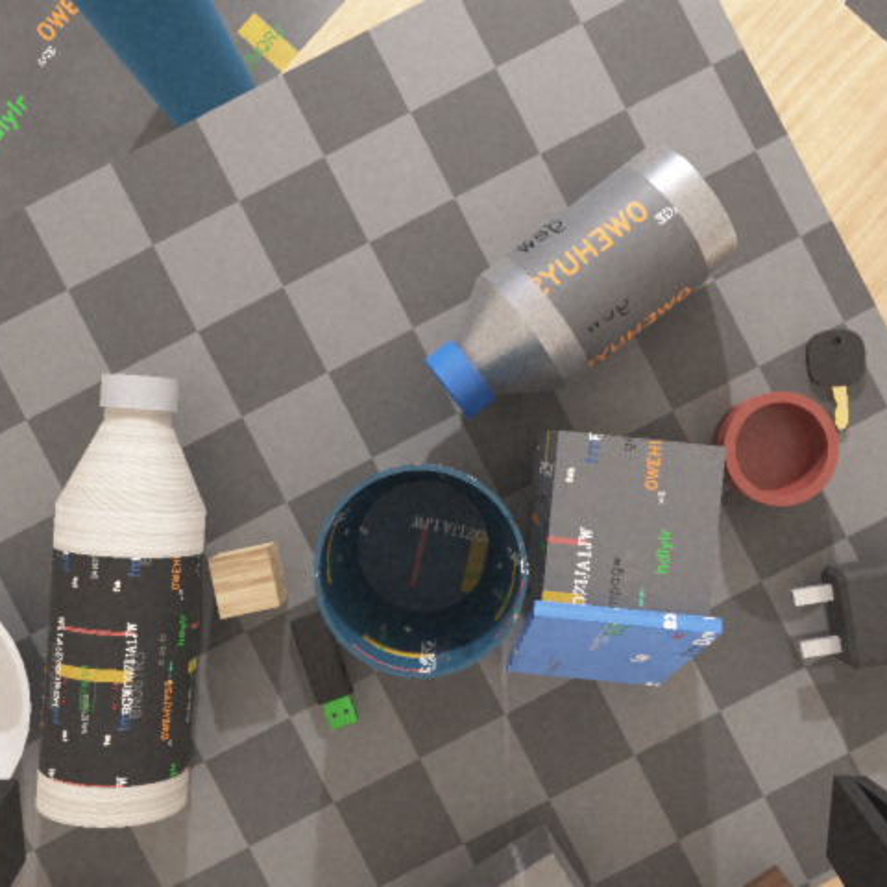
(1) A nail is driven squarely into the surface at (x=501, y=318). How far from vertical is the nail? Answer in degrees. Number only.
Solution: 37
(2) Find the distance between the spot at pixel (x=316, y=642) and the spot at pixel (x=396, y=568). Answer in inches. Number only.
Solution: 1.8
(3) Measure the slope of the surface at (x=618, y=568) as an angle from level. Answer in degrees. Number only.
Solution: 0
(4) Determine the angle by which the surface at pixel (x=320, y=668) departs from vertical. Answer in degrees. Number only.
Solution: 89
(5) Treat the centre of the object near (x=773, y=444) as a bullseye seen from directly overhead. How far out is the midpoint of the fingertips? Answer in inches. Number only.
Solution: 5.7
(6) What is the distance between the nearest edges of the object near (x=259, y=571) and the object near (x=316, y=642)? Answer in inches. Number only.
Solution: 0.4
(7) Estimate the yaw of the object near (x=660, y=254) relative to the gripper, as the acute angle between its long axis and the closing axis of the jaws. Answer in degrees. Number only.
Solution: 37
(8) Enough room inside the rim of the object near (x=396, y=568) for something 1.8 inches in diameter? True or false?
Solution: true
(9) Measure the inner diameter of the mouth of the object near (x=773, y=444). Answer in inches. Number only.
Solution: 1.5
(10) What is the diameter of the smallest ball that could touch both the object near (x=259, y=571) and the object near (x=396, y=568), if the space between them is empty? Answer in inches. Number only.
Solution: 1.1
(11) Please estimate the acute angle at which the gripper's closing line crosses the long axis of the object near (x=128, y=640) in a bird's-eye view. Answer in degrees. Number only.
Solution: 86
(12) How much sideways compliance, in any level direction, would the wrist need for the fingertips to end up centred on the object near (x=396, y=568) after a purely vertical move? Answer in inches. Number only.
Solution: 0.4
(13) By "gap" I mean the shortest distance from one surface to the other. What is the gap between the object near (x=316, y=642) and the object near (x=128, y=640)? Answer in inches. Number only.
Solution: 1.5
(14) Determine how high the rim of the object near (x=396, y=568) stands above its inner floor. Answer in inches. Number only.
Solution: 3.3
